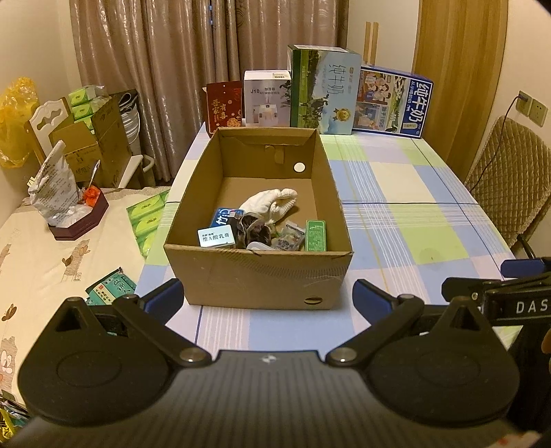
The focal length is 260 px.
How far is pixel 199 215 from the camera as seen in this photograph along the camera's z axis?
0.41 m

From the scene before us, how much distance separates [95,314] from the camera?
3.04 inches

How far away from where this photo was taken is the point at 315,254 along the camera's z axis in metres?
0.27

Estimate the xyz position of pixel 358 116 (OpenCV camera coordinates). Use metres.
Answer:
(0.297, -0.336, 0.768)

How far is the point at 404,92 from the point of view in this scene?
2.252 feet

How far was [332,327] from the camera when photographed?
1.093 feet

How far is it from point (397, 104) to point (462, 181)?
678mm

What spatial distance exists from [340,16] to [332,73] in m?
1.04

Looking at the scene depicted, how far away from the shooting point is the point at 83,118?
1052 mm

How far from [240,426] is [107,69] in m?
2.02

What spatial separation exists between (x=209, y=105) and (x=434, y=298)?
28.62 inches

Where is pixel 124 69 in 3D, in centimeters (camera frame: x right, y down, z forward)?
(-97.4, -100.7, 132.2)

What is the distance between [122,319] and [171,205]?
19.13 inches

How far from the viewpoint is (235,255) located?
27.4cm

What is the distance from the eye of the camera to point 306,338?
0.32 metres

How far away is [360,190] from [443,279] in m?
0.28

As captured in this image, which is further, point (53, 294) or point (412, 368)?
point (53, 294)

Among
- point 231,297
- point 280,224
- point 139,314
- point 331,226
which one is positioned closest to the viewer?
point 139,314

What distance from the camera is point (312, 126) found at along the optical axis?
2.474 feet

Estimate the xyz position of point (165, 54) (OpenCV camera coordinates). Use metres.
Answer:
(-0.652, -1.034, 1.288)

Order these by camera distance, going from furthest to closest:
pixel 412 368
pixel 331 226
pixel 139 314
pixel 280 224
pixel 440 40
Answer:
pixel 440 40, pixel 280 224, pixel 331 226, pixel 139 314, pixel 412 368

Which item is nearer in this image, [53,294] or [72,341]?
[72,341]

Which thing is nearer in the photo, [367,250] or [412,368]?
[412,368]
